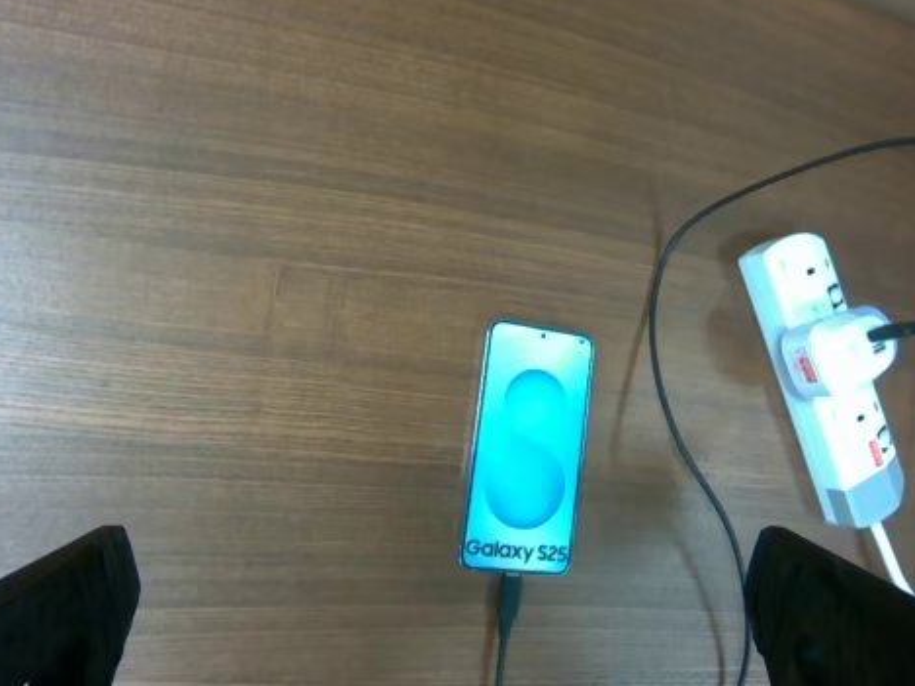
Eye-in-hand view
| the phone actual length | 0.146 m. |
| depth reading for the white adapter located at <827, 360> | 0.402 m. |
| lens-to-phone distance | 0.380 m. |
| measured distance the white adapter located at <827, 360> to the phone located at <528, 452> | 0.203 m. |
